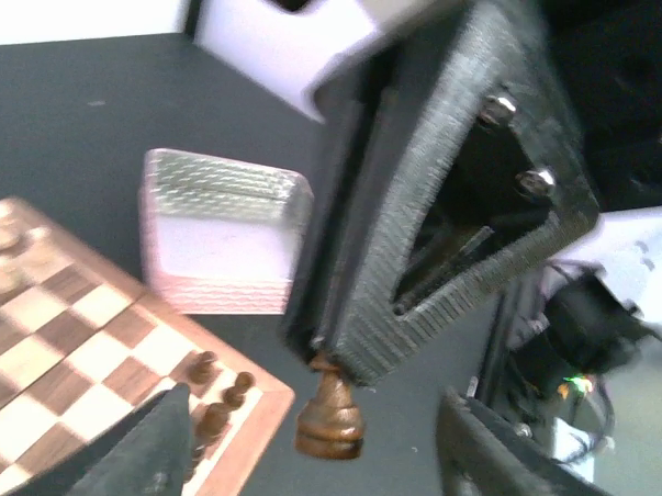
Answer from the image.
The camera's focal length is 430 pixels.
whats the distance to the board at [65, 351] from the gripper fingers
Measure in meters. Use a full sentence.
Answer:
Distance from the claw tips to the board at [65, 351] is estimated at 0.25 m.
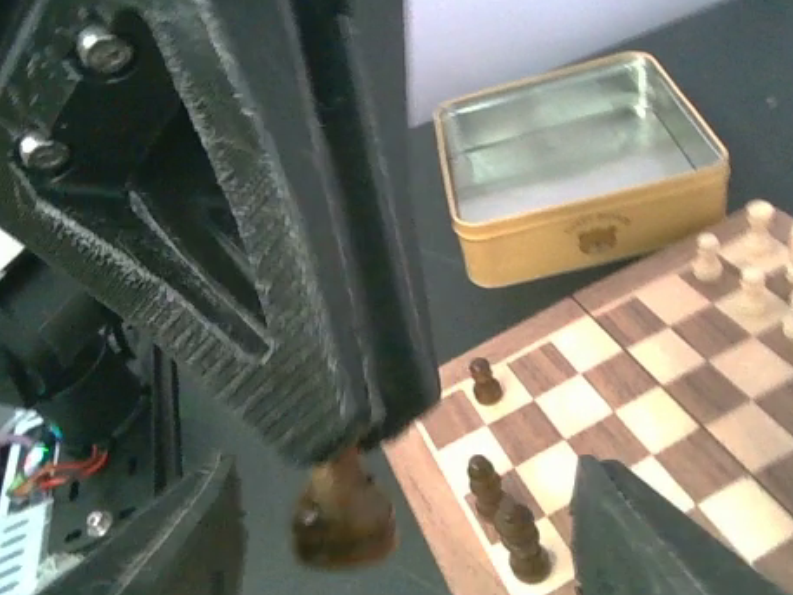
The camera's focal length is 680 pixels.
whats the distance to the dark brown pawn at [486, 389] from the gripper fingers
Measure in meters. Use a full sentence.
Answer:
Distance from the claw tips to the dark brown pawn at [486, 389] is estimated at 0.29 m.
